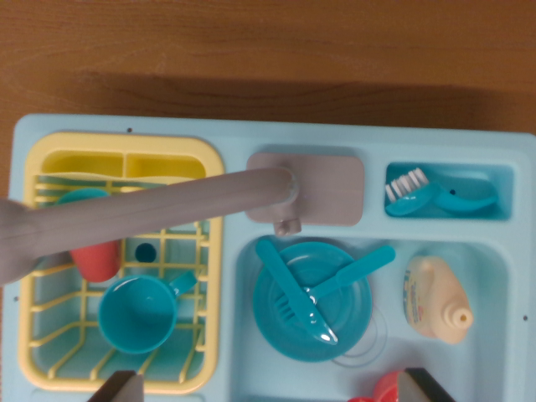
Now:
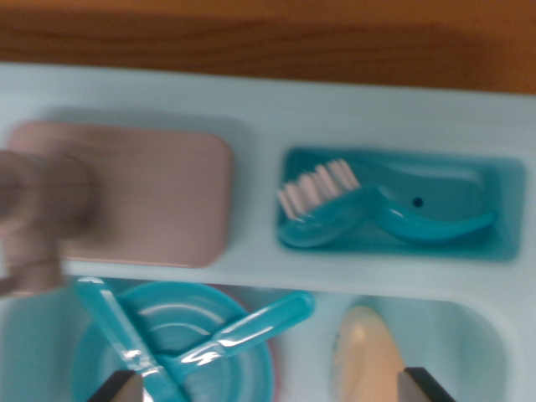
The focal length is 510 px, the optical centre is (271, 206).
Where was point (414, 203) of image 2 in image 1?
[451, 193]
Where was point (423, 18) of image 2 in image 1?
[445, 82]
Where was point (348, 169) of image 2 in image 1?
[423, 173]
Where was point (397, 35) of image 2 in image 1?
[430, 93]
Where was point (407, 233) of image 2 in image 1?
[451, 207]
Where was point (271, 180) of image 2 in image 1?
[381, 180]
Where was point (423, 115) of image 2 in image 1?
[459, 144]
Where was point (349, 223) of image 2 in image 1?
[425, 201]
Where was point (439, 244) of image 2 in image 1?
[468, 213]
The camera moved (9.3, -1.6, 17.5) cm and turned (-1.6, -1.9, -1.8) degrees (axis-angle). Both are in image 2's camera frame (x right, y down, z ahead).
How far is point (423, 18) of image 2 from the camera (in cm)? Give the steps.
In image 1: (445, 82)
Lens distortion: small
With the camera's turn undone = (445, 82) rotated by (1.6, 1.9, 1.8) degrees = (470, 71)
Shift in y = 71 - 18 = 53 px
Pixels from centre = 71 - 206 = -135 px
Depth = (focal length × move down - pixels from centre × move ahead) / shift = (510 × (-1.6) - (-135) × 17.5) / 53 = (-816 - (-2362.5)) / 53 = 1546.5 / 53 = 29.2 cm
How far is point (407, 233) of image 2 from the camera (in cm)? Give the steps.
In image 1: (451, 207)
Lens distortion: small
With the camera's turn undone = (451, 207) rotated by (1.6, 1.9, 1.8) degrees = (470, 199)
Shift in x = 470 - 407 = 63 px
Pixels from centre = 470 - 271 = 199 px
Depth = (focal length × move right - pixels from centre × move ahead) / shift = (510 × 9.3 - 199 × 17.5) / 63 = (4743 - 3482.5) / 63 = 1260.5 / 63 = 20.0 cm
